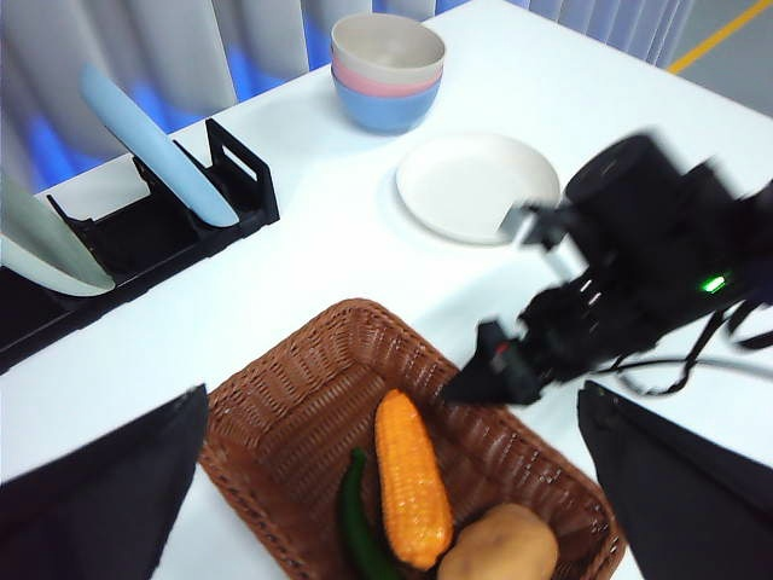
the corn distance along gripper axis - 0.209 metres
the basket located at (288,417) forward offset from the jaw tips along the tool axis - 0.309 metres
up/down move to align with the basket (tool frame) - Down by 0.209 metres
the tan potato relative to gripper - Right by 0.077 metres, down by 0.221 metres and forward by 0.176 metres
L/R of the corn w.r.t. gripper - Right
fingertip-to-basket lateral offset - Left by 0.097 metres
